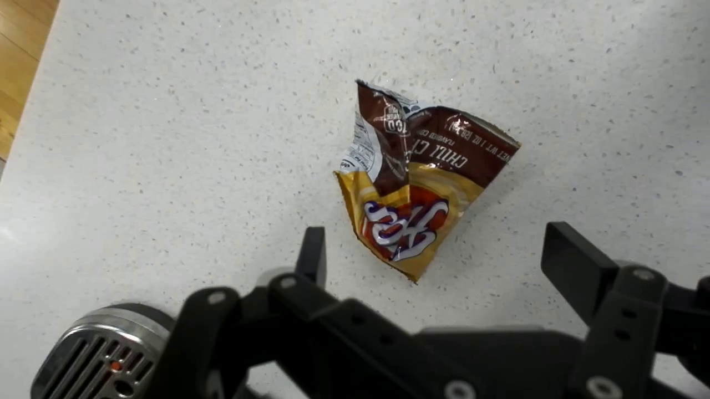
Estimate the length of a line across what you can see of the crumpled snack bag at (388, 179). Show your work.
True span ~ 9.2 cm
Opposite edges: (353, 227), (443, 107)
Span in the image = sqrt((443 - 353)**2 + (227 - 107)**2) = 150 px
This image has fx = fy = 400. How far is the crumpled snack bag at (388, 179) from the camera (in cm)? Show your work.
Distance from the camera = focal length * true span / span in the image = 400 * 9.2 / 150 = 24.5 cm
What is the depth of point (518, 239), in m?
0.295
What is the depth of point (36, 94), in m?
0.316
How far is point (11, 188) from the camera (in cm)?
35.4
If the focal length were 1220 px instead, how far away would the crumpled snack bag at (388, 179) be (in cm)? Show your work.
Distance from the camera = focal length * true span / span in the image = 1220 * 9.2 / 150 = 74.8 cm
